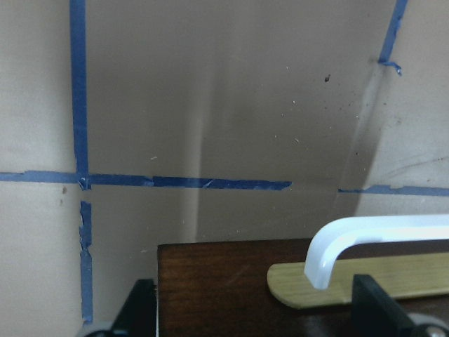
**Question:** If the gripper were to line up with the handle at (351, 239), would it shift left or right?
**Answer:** right

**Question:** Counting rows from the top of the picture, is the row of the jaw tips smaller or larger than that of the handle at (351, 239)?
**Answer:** larger

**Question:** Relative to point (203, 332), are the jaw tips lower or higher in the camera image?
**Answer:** higher

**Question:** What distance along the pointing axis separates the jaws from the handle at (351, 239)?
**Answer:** 10 mm

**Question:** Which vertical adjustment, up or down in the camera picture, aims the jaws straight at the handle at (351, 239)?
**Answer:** up

